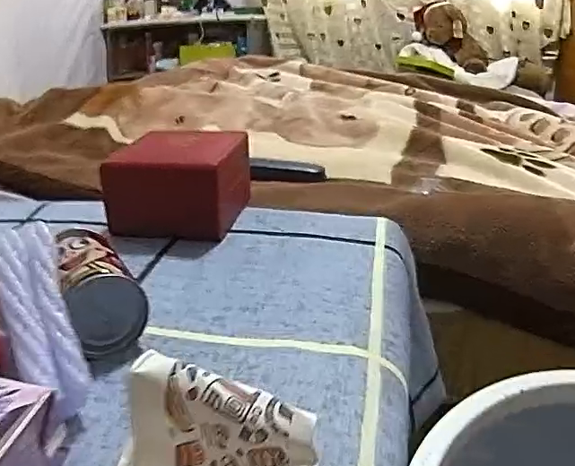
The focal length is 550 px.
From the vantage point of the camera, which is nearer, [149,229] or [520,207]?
[149,229]

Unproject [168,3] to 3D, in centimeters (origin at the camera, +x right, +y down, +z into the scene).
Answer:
(-55.0, -113.3, 247.6)

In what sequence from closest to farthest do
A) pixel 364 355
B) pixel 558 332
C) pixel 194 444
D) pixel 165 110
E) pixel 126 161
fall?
1. pixel 194 444
2. pixel 364 355
3. pixel 126 161
4. pixel 558 332
5. pixel 165 110

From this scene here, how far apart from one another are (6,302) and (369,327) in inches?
7.91

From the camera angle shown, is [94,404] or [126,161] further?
[126,161]

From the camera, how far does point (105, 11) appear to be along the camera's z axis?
2.353m

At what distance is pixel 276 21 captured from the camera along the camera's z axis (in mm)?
2532

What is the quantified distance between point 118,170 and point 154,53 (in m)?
2.287

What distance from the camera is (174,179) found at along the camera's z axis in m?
0.416

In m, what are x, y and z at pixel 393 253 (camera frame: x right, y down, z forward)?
(0.082, 0.014, 0.424)

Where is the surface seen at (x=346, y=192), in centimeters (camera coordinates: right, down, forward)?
(7.5, -5.3, 70.4)

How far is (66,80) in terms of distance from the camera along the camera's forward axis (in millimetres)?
2136

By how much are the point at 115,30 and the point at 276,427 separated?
2551 mm

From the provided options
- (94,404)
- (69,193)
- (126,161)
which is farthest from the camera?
(69,193)

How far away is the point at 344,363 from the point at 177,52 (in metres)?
2.481

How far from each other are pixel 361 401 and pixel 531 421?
97 millimetres

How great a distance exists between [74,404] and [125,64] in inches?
99.08

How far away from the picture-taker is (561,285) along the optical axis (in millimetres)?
588

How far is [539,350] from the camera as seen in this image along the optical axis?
1.975ft

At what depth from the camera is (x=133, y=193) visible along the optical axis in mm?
426

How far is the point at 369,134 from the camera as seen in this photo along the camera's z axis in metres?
0.985

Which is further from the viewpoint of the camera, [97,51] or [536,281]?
[97,51]

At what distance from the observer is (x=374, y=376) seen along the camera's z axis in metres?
0.274
